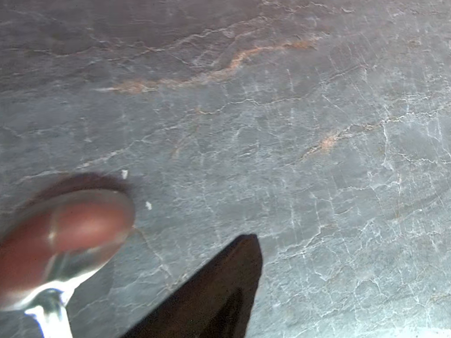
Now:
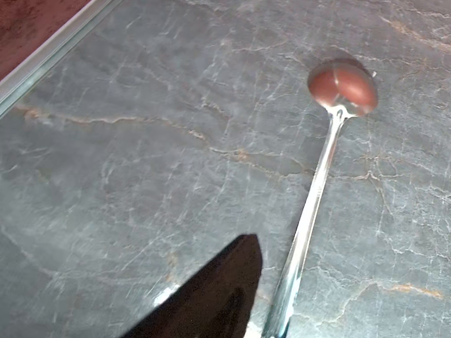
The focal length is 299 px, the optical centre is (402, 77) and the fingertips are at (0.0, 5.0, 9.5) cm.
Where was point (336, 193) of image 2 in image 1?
out of view
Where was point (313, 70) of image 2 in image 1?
out of view
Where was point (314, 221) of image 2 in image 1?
out of view
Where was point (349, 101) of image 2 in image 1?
[82, 251]
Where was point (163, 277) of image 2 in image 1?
out of view
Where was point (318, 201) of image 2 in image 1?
out of view
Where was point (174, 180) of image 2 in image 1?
out of view
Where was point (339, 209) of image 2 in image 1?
out of view
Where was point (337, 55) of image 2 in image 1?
[39, 187]
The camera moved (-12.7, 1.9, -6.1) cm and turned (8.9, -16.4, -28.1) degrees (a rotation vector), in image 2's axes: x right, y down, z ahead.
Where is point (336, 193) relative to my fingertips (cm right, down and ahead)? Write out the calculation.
In image 1: out of view, so can't triangulate
Depth: about 29.7 cm
Right of the camera: about -6.6 cm
Down from the camera: about 10.8 cm
From the fingertips = (right, down, depth) - fingertips = (-6.6, 10.8, 29.7) - (0.0, 5.0, 9.5) = (-6.6, 5.8, 20.2) cm
Between the fingers? no
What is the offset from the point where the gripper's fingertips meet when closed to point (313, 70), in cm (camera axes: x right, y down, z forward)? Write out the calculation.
In image 1: out of view, so can't triangulate
Depth: about 29.7 cm
Right of the camera = (x - centre x) * depth / focal length = (313 - 402) * 29.7 / 299 = -8.8 cm
Down from the camera = (y - centre y) * depth / focal length = (70 - 77) * 29.7 / 299 = -0.7 cm
From the fingertips = (right, down, depth) - fingertips = (-8.8, -0.7, 29.7) - (0.0, 5.0, 9.5) = (-8.8, -5.7, 20.2) cm
Between the fingers? no
